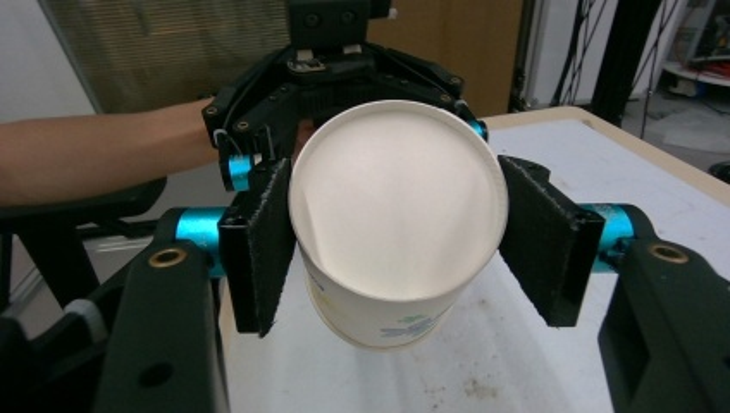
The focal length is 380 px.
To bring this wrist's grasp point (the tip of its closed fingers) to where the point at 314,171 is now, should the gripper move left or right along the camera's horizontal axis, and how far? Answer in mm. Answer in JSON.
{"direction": "left", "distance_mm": 22}

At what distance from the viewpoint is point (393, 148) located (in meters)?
0.100

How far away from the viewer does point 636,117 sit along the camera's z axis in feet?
6.900

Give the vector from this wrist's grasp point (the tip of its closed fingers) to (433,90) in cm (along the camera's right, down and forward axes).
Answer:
(2.8, -6.9, 9.0)

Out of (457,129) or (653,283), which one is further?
(457,129)

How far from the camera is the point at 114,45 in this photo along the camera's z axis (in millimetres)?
1859

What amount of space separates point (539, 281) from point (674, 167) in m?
0.551

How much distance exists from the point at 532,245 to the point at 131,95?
2.408 meters

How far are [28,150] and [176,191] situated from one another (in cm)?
144.1

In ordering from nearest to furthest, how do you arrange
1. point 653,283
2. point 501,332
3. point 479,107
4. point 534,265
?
point 653,283, point 534,265, point 501,332, point 479,107

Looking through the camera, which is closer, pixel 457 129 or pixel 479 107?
pixel 457 129

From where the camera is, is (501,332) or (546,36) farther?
(546,36)

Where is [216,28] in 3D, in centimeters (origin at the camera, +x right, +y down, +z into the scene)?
(-76.6, -91.5, 191.7)

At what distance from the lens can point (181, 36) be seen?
1.908 metres

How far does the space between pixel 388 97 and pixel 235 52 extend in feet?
6.836

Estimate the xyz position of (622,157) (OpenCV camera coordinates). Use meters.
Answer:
(0.337, -0.063, 0.486)

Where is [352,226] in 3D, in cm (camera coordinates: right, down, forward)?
(-0.3, 0.5, 9.5)

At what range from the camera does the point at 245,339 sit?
0.995ft

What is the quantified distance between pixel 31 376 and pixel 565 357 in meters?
0.299

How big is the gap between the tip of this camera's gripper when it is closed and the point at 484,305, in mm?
231

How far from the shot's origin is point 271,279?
0.280ft

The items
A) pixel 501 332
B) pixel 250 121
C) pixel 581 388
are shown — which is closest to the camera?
pixel 250 121

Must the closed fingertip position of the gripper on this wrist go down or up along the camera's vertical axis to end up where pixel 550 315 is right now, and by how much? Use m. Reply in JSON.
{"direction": "down", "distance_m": 0.018}

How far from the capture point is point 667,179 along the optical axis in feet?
1.432

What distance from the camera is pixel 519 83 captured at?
193.3cm

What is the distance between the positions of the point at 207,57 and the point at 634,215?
7.403ft

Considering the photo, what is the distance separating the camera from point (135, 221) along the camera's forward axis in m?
1.461
